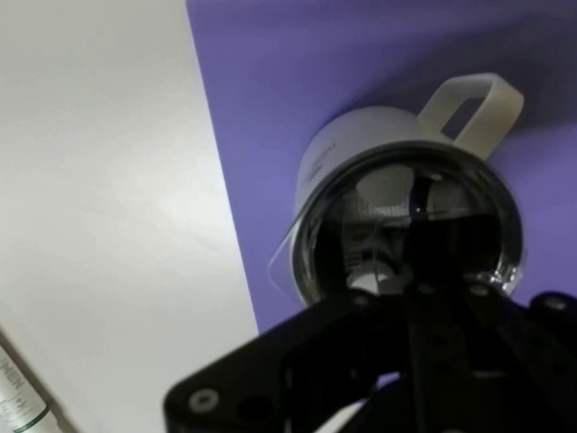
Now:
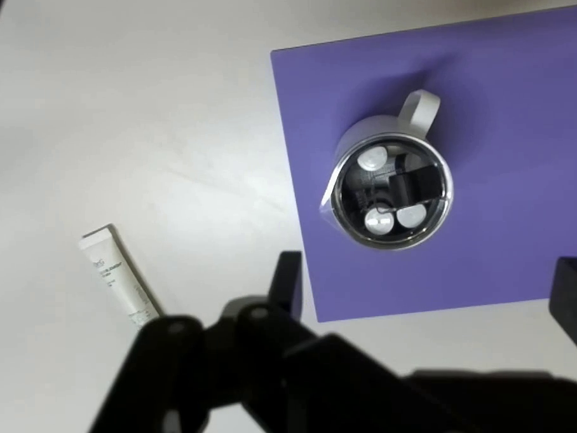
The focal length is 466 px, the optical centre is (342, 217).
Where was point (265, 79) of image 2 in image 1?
[183, 44]
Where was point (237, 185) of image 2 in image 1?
[147, 213]
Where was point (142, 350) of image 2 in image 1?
on the gripper
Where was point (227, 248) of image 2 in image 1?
[139, 306]
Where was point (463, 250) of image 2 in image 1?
hidden
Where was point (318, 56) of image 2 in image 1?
[267, 6]
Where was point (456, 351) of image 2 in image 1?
out of view
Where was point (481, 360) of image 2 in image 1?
out of view
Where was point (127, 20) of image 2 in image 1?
out of view
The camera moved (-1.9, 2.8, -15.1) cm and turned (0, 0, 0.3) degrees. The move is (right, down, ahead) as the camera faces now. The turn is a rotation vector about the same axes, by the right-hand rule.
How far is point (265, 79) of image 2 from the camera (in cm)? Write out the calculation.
Match in image 1: (183, 44)
Lens distortion: small
With the camera's turn undone = (183, 44) rotated by (0, 0, -0.3) degrees = (182, 45)
Shift in x = 182 - 265 = -83 px
Pixels from centre = 182 - 342 = -160 px
Depth = (focal length * move right - pixels from centre * move ahead) / shift = (466 * (-1.9) - (-160) * (-15.1)) / (-83) = (-885.4 - 2416) / (-83) = -3301.4 / (-83) = 39.8 cm
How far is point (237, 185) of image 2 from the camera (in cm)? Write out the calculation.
Match in image 1: (147, 213)
Lens distortion: small
With the camera's turn undone = (147, 213) rotated by (0, 0, -0.3) degrees = (147, 214)
Shift in x = 147 - 237 = -90 px
Pixels from centre = 147 - 342 = -195 px
Depth = (focal length * move right - pixels from centre * move ahead) / shift = (466 * (-1.9) - (-195) * (-15.1)) / (-90) = (-885.4 - 2944.5) / (-90) = -3829.9 / (-90) = 42.6 cm
